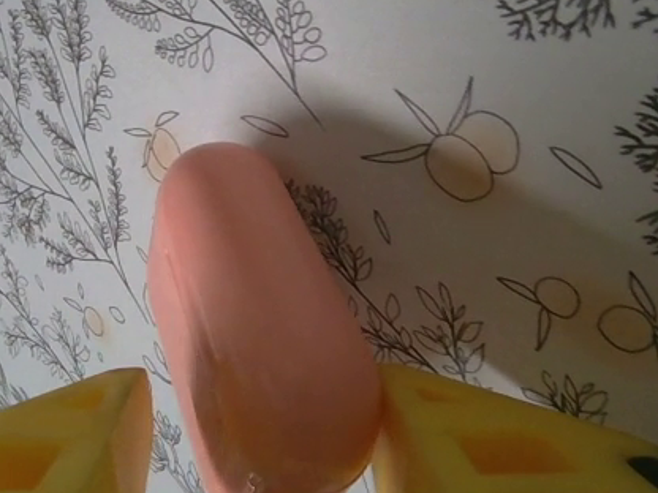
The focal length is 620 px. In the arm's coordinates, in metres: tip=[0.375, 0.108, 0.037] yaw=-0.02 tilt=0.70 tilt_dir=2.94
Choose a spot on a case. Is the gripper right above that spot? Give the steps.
Case: pixel (263, 351)
Going straight down, the gripper lands at: (259, 394)
Error right in the picture ≈ 0.005 m
Error up in the picture ≈ 0.013 m
Picture right, in the arm's axes = (cos(yaw), sin(yaw)) = (cos(-0.02), sin(-0.02)) = (1.000, -0.020)
Picture up, in the arm's axes = (-sin(yaw), cos(yaw)) = (0.020, 1.000)
Move = error right × picture right + error up × picture up = 0.005 × (1.000, -0.020) + 0.013 × (0.020, 1.000) = (0.005, 0.013) m
New position = tip + move = (0.375, 0.108) + (0.005, 0.013) = (0.380, 0.121) m
Distance to move = √(0.005² + 0.013²) = 0.014 m
Lined up (within 0.02 m)? 0.014 < 0.02, so yes
